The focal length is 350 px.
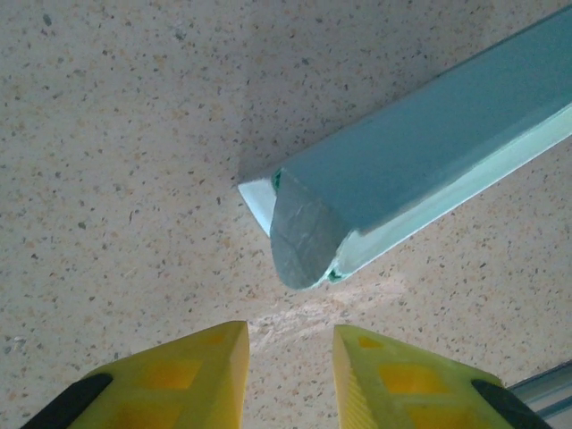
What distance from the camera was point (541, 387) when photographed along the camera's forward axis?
261 mm

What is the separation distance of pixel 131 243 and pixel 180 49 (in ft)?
0.360

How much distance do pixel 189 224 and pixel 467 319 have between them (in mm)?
201

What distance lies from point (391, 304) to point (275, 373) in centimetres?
8.6

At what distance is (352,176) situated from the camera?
0.332 feet

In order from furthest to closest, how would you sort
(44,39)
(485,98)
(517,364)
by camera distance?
(517,364) > (44,39) > (485,98)

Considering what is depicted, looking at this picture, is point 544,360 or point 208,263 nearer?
point 208,263

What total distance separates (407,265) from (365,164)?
0.484 ft

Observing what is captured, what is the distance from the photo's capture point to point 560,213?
0.845 feet

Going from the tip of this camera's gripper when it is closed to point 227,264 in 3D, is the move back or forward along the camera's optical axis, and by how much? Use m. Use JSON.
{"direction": "forward", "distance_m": 0.110}

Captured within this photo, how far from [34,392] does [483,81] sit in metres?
0.251

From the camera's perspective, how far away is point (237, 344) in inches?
3.04

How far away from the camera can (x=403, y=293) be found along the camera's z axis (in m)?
0.231

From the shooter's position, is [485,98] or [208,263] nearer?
[485,98]

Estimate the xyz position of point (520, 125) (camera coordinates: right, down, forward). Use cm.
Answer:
(7.1, -2.7, 10.4)

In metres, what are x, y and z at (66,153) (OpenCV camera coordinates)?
(-0.115, -0.032, 0.180)

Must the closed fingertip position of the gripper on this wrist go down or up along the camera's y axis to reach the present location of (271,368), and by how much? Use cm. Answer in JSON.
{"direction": "down", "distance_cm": 6.1}

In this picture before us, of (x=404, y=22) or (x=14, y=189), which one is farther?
(x=404, y=22)

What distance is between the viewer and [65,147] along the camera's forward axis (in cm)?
18.0

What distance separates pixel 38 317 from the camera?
0.181 metres

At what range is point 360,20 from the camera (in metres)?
0.213

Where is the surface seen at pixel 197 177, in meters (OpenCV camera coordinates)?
(-0.050, -0.021, 0.196)

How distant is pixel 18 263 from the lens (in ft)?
0.584

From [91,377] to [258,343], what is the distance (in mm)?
156

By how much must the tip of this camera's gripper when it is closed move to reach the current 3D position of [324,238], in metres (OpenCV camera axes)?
(0.009, -0.028, 0.003)

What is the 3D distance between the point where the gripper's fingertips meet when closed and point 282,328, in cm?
12.5

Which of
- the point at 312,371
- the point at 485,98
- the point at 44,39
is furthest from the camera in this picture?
the point at 312,371
